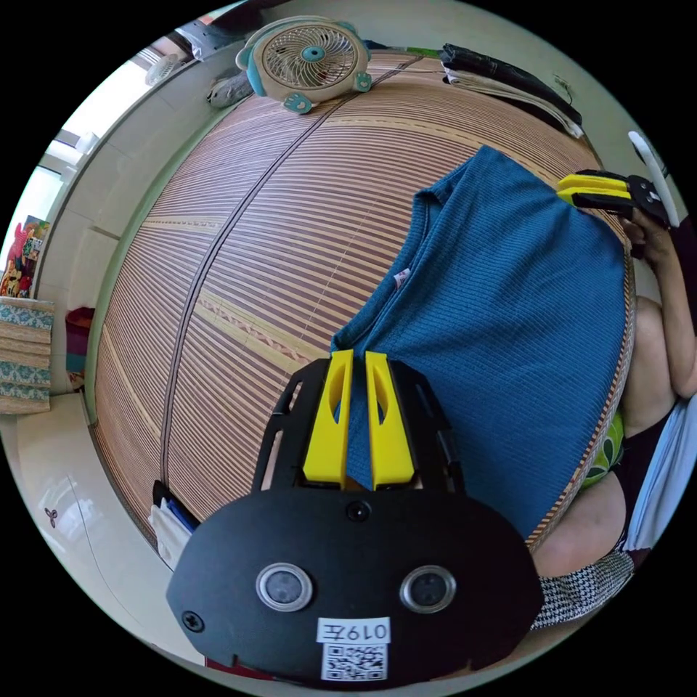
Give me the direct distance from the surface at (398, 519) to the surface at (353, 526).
1.2cm
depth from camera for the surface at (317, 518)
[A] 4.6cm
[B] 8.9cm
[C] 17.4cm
[A] 4.6cm
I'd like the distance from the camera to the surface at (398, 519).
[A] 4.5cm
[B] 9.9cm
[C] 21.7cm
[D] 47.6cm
[A] 4.5cm
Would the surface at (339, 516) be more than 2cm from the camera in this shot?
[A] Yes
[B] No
[A] Yes
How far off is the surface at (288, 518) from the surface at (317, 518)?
0.8cm
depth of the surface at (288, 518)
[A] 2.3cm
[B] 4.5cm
[B] 4.5cm
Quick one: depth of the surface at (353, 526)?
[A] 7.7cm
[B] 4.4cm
[B] 4.4cm
